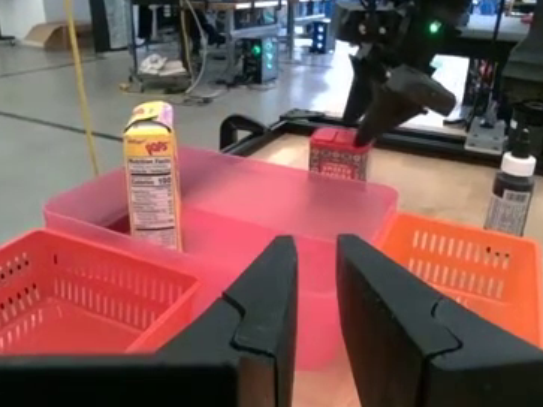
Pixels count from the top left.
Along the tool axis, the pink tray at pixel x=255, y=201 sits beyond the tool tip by 38.1 cm.
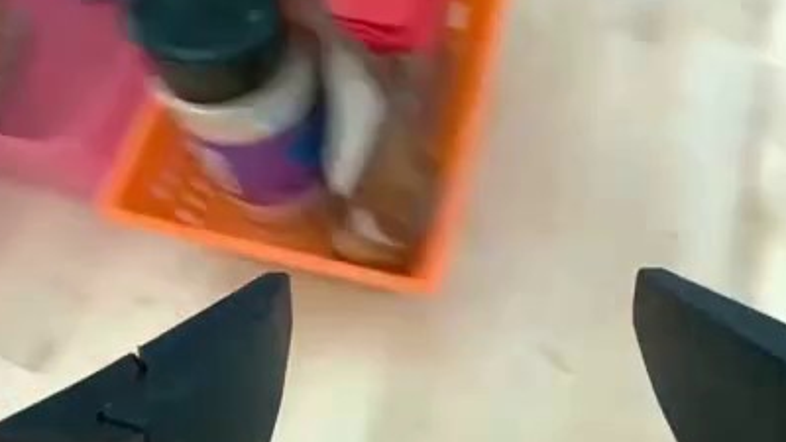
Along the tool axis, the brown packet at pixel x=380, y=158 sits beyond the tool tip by 8.5 cm.
